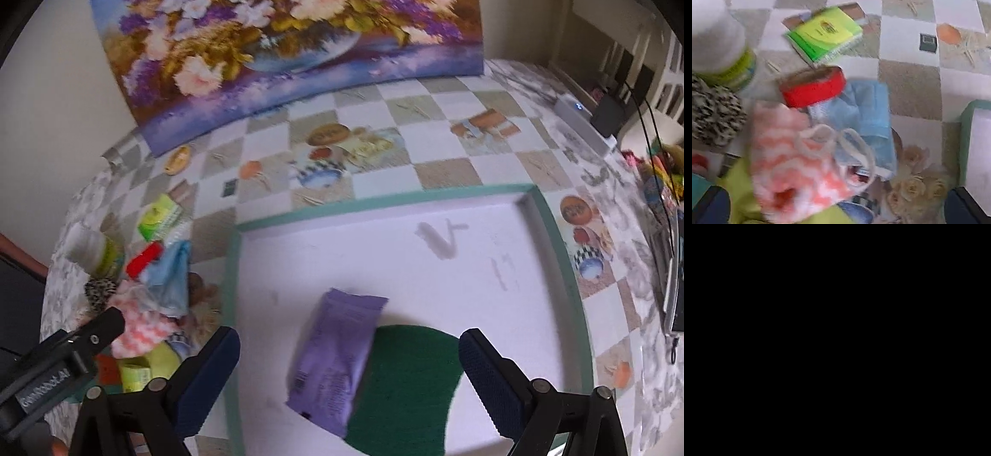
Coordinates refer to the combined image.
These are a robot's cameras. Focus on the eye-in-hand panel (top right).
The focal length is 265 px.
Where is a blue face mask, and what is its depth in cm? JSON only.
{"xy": [866, 112], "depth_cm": 20.5}
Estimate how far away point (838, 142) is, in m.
0.183
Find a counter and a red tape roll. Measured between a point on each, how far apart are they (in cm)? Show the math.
Counter: pixel (922, 73), depth ~ 26.0 cm
Red tape roll: pixel (813, 86), depth ~ 21.1 cm
Offset in the image plane ~ 11.0 cm
Depth offset = 26.0 - 21.1 = 4.9 cm
Straight-line distance = sqrt(offset in the image plane**2 + depth offset**2) = sqrt(11.0**2 + 4.9**2) = 12.0 cm
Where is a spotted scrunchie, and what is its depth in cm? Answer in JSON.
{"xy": [708, 112], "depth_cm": 20.4}
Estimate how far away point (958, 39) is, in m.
0.275
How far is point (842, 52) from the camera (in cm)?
27.2
